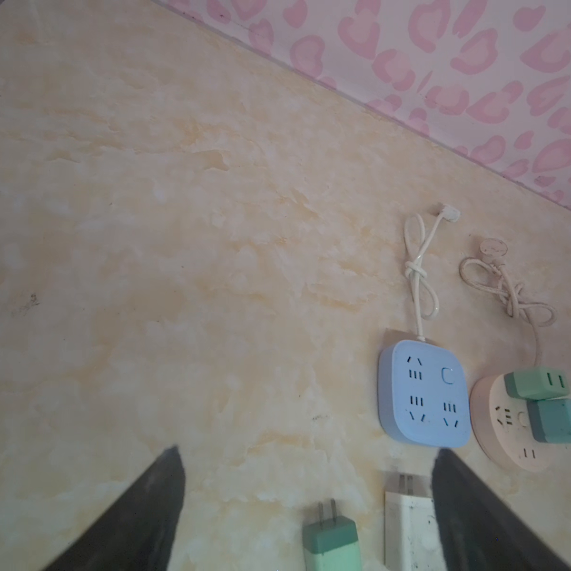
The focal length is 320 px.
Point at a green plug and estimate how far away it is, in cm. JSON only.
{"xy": [331, 536], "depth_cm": 25.7}
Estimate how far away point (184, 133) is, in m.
0.387
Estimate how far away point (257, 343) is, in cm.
32.2
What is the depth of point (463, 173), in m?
0.578
